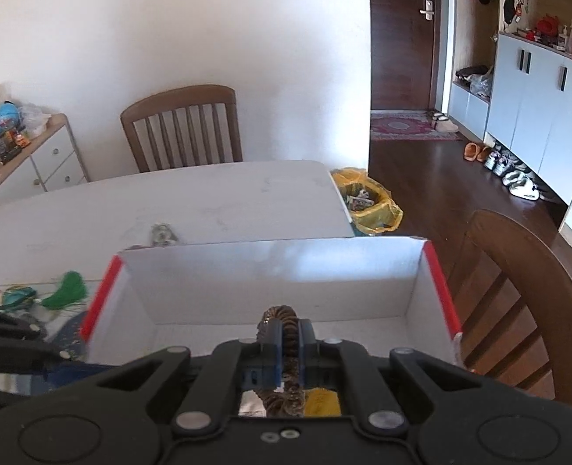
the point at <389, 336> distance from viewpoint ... 0.303m
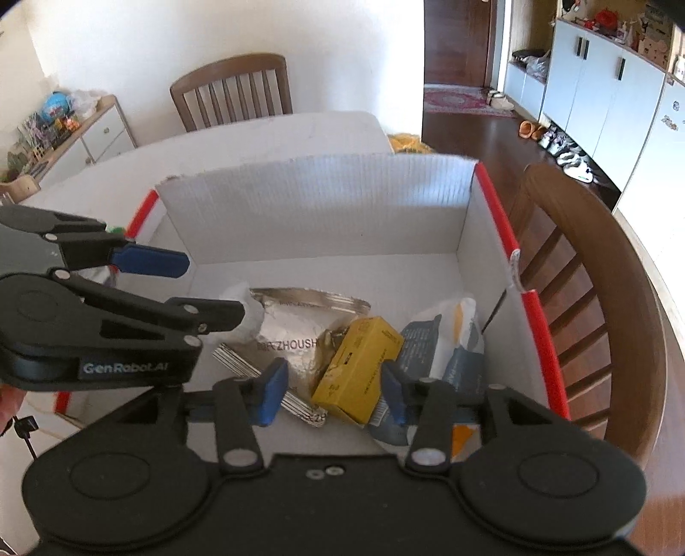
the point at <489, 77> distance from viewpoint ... 2.210m
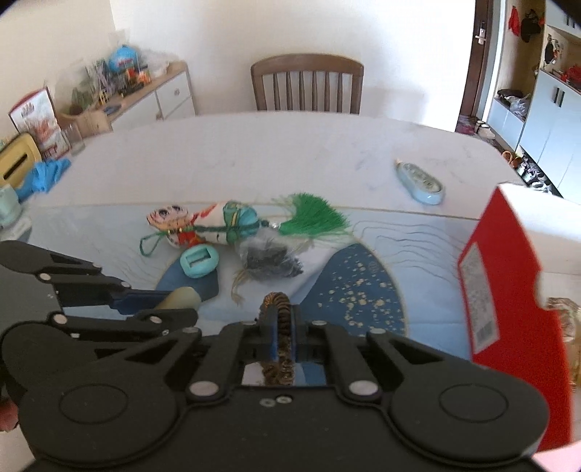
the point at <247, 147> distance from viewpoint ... 0.431m
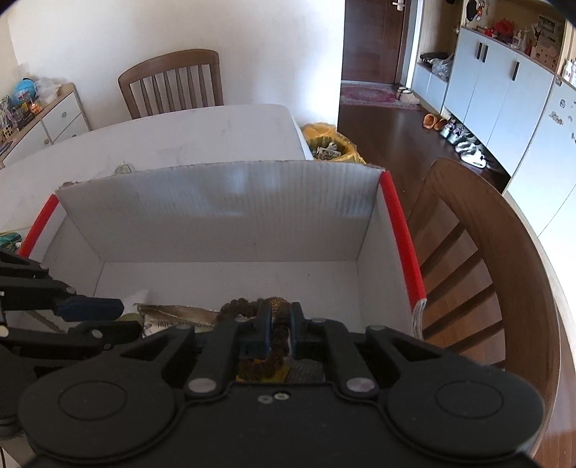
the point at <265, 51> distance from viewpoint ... 0.921m
